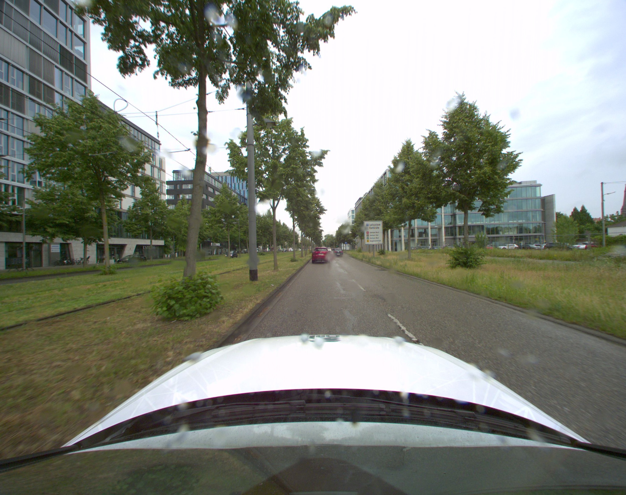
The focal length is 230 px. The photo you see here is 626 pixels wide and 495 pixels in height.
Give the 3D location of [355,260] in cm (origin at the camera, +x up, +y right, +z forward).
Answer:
(-169, 457, 2820)

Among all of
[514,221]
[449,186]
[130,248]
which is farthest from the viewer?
[514,221]

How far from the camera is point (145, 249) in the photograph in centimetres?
5177

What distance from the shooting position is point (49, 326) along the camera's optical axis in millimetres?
4723

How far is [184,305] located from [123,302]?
3.58m

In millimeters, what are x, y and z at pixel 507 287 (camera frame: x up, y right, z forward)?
(-1214, 5688, 7009)

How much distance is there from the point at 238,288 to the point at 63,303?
4660mm

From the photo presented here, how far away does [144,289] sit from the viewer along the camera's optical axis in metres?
8.77

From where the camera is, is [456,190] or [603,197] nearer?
[456,190]

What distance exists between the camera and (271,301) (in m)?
6.73

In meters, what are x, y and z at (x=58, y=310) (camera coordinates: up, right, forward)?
(-1.56, -6.38, 5.77)

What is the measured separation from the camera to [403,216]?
25.3m

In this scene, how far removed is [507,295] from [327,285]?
5.78 m

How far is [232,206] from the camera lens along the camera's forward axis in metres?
34.6

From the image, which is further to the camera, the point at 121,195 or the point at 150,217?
the point at 150,217

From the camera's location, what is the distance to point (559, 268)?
12.0 metres

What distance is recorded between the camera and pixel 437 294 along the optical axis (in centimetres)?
740

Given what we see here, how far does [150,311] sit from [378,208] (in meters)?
30.7

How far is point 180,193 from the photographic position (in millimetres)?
4414

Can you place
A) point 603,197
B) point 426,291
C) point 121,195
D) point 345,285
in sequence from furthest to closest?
1. point 603,197
2. point 121,195
3. point 345,285
4. point 426,291

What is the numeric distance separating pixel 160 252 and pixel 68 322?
2420 inches

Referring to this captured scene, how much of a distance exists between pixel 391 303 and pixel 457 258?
424 inches

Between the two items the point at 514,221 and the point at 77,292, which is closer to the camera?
the point at 77,292
